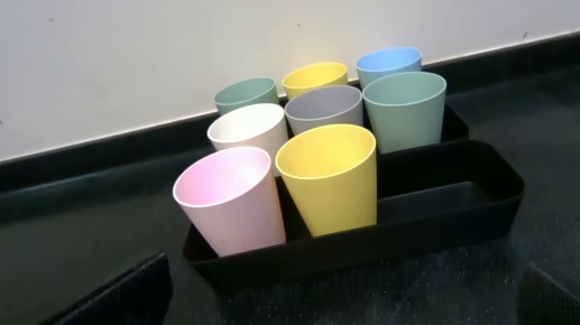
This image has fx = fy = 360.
camera range to the pink cup = 10 inches
